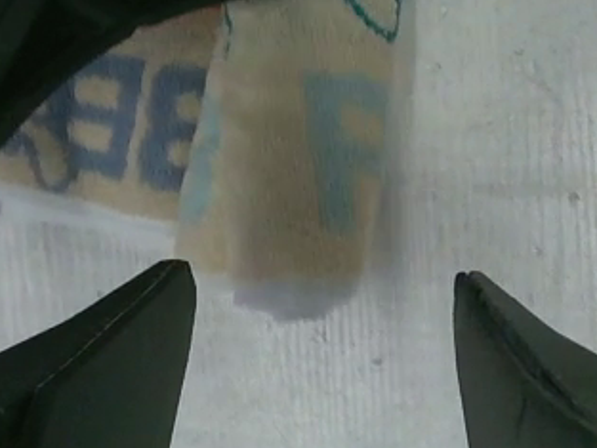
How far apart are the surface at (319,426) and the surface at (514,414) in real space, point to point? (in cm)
The vector from the surface at (319,426) to the surface at (514,414) has a length of 17.1cm.
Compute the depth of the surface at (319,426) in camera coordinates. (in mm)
The surface at (319,426) is at a depth of 260mm.
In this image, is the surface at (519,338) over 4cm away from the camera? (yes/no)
Yes.
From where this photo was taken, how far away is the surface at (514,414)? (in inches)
The camera is separated from the surface at (514,414) by 3.8in.
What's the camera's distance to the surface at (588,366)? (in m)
From the viewpoint of this photo, the surface at (588,366) is 0.093m away.
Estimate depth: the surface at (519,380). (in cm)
The surface at (519,380) sits 9.2cm from the camera.
